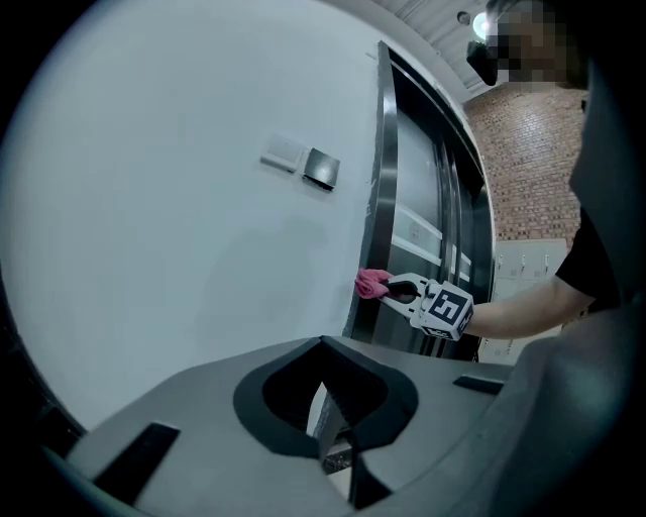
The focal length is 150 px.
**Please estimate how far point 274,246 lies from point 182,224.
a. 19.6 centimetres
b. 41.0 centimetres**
a

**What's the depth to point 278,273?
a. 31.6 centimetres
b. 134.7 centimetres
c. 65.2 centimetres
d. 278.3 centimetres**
a

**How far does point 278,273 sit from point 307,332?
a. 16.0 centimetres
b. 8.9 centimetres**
a

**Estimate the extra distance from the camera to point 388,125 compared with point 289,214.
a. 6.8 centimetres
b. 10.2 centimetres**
b

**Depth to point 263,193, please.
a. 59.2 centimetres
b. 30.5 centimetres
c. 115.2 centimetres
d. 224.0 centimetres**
b

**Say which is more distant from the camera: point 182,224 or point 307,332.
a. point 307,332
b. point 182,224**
a

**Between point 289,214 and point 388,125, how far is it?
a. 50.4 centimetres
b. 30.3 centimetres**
a

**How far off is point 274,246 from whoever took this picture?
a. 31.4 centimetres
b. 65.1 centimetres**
a

